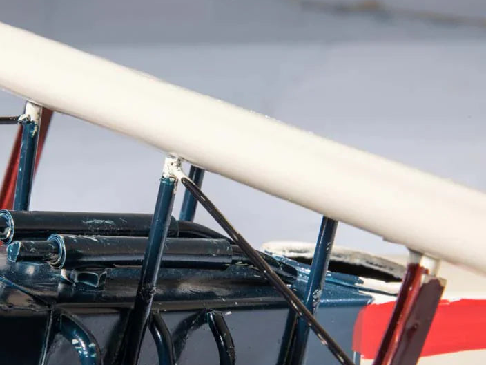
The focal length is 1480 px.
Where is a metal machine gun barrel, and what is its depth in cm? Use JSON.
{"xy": [123, 252], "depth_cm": 30.7}
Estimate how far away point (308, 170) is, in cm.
26.2
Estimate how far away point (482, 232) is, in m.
0.25
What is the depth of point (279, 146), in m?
0.27
